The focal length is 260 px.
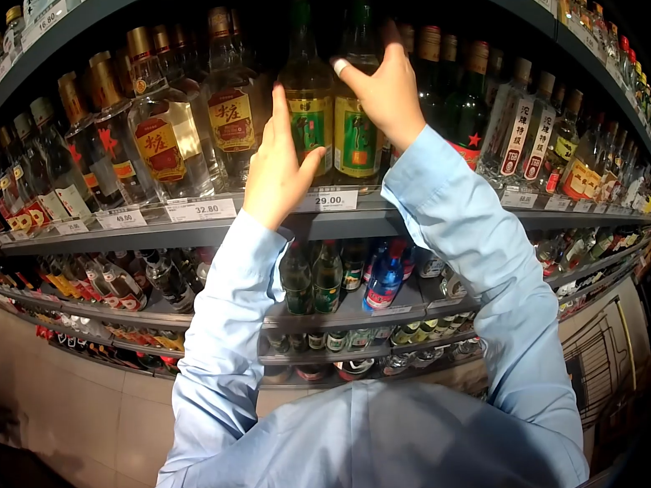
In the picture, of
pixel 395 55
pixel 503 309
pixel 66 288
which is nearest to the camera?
pixel 395 55

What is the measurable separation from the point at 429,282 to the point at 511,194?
376 millimetres

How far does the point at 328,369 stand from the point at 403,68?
119.0cm

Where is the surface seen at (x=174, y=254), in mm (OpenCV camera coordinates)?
(-345, 25, 514)

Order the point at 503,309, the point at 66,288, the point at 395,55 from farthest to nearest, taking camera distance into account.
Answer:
1. the point at 66,288
2. the point at 503,309
3. the point at 395,55

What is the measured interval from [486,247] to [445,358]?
1.18 meters

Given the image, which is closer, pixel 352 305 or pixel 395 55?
pixel 395 55

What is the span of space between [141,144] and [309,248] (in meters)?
0.34

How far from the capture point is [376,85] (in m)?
0.21

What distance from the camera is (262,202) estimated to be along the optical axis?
25.7cm

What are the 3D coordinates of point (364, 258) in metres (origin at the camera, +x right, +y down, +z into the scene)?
(0.088, 0.033, 0.571)

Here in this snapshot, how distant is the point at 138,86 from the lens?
0.18m

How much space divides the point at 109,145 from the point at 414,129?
360mm

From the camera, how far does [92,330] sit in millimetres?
714

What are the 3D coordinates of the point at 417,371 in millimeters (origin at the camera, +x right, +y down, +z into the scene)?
(513, 675, 1192)

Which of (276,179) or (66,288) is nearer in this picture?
(276,179)

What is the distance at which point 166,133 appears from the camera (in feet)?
0.74

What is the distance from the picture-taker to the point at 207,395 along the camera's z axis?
0.23 meters

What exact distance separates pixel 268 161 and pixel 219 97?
0.11 metres

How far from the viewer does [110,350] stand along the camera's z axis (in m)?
0.87

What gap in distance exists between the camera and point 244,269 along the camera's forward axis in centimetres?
26.0

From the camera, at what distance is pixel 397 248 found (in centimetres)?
47.9
